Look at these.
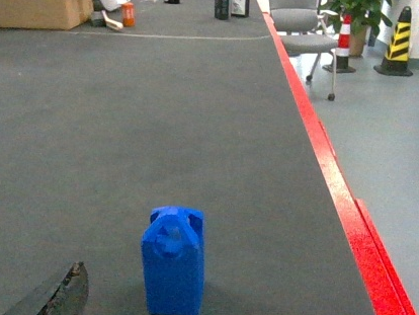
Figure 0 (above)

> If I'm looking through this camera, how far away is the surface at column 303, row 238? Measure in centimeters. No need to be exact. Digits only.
45
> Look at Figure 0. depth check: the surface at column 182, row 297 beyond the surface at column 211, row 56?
nope
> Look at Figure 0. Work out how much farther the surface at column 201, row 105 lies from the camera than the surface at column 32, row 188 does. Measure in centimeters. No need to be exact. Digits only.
30
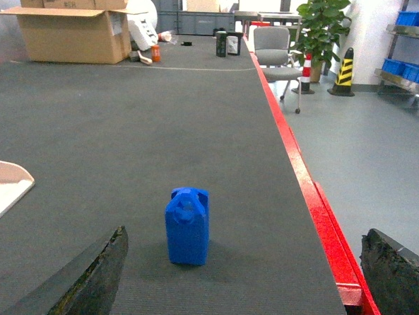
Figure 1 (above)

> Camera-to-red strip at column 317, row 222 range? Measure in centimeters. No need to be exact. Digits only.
43
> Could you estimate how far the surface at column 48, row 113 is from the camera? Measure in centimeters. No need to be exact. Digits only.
84
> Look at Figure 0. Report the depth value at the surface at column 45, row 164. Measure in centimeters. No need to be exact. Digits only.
60
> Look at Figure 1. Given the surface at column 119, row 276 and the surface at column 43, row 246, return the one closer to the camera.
surface at column 119, row 276
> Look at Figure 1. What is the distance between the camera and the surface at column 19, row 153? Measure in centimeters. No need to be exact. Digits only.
62
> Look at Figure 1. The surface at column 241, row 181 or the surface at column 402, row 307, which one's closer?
surface at column 402, row 307
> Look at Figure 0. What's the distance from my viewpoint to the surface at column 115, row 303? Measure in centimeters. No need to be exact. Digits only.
36
